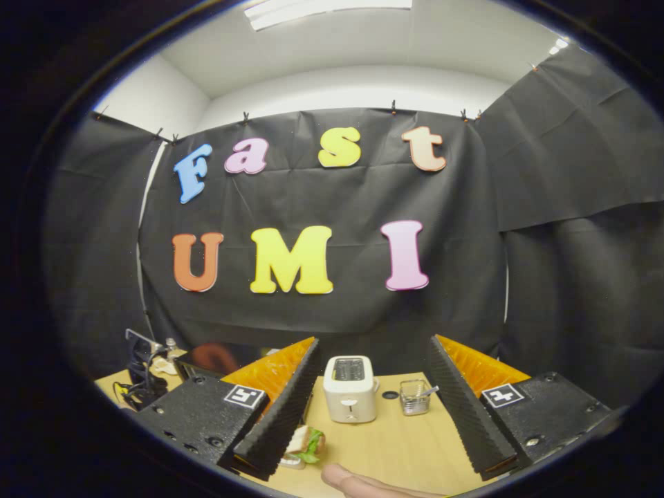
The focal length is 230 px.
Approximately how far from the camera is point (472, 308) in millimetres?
720

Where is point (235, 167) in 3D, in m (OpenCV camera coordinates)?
(-0.476, -0.435, 0.925)

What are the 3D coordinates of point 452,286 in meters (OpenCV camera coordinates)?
(0.464, 0.165, 0.762)

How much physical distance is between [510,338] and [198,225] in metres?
1.449

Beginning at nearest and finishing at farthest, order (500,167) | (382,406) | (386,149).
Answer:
(382,406)
(500,167)
(386,149)

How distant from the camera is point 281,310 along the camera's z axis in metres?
0.859

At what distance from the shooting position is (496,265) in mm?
710

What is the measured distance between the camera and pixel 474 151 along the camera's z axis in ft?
2.559

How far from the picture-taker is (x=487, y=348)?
674 mm

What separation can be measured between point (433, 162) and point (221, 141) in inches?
41.51

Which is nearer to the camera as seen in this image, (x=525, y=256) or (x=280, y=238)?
(x=525, y=256)

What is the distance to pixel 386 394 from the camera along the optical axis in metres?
0.565

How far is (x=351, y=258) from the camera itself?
0.849m

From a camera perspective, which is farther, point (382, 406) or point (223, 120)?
point (223, 120)

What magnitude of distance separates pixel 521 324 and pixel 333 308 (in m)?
0.747

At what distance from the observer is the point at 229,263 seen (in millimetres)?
891

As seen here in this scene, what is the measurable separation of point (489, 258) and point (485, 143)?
0.622 m

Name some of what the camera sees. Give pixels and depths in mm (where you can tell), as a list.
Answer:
- food (306, 443)
- toaster (351, 389): 426 mm
